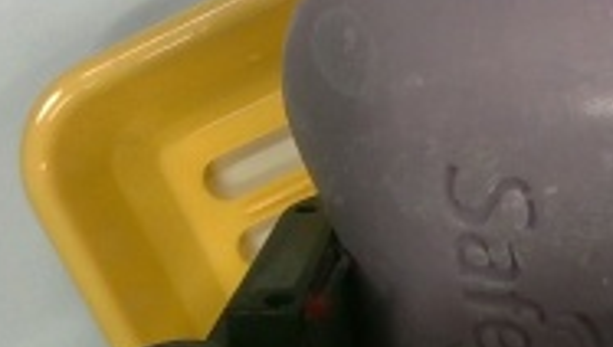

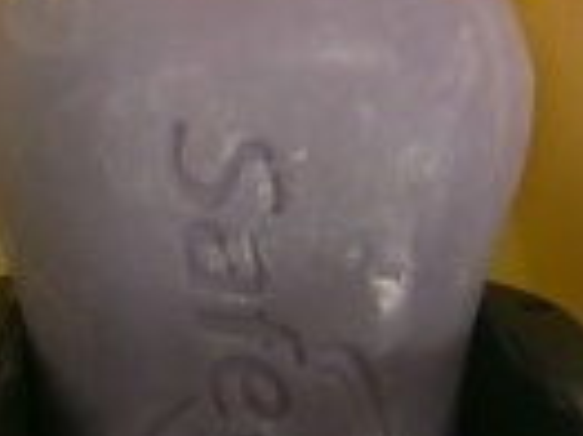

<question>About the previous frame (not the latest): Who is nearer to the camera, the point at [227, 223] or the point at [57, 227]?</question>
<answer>The point at [57, 227]</answer>
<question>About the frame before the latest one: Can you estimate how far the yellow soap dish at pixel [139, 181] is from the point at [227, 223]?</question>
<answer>Roughly 2.1 centimeters</answer>
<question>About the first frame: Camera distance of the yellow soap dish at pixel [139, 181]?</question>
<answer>Roughly 16.5 centimeters</answer>
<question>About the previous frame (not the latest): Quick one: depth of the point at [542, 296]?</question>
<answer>Roughly 7.5 centimeters</answer>
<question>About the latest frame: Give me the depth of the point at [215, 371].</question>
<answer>Roughly 7.7 centimeters</answer>
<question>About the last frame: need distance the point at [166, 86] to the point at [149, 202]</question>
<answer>Roughly 0.9 centimeters</answer>
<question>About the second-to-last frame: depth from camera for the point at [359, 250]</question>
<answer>Roughly 8.4 centimeters</answer>
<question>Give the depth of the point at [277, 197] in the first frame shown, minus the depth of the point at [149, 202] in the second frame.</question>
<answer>9.4 centimeters</answer>
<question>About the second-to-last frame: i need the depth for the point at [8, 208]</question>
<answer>Roughly 18.3 centimeters</answer>
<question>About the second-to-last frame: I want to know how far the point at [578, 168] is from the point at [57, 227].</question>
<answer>Roughly 10.6 centimeters</answer>
